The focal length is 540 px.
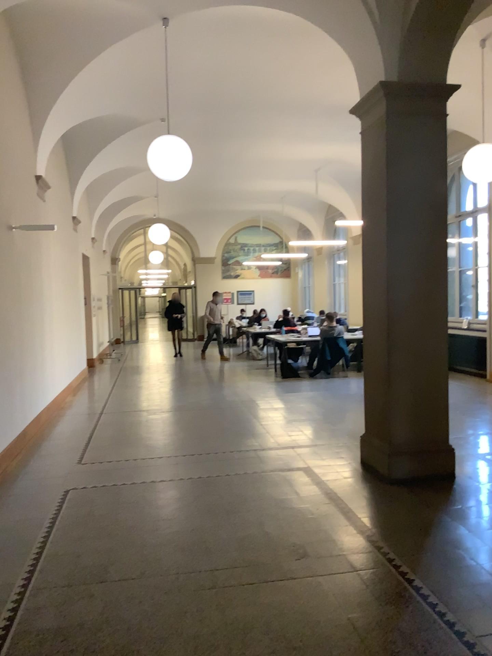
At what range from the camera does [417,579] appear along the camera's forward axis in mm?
2957

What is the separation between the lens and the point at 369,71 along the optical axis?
15.7 feet

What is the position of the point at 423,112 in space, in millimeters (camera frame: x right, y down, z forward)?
(1465, -1714, 4477)

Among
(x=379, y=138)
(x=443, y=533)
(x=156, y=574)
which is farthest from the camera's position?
(x=379, y=138)

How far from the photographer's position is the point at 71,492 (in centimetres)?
441

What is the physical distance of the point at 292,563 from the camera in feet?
10.3

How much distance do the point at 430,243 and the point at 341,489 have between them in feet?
7.03

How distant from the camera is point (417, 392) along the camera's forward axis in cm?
457

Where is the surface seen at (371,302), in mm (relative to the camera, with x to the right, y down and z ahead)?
(1129, -164, 4844)

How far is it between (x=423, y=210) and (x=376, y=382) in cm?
154

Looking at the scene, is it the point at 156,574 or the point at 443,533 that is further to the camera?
the point at 443,533

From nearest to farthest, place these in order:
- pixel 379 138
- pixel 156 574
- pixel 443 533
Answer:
pixel 156 574, pixel 443 533, pixel 379 138

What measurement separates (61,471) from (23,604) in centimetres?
218

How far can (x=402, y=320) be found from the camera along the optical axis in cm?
456

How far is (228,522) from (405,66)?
3818 millimetres

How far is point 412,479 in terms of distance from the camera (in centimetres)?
451

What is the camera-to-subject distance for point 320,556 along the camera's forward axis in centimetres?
324

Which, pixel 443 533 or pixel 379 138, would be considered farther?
pixel 379 138

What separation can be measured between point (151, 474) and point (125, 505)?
2.30 feet

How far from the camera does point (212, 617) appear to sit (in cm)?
265

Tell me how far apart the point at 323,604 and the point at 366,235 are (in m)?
3.14

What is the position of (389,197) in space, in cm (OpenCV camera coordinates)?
(121, -103, 455)
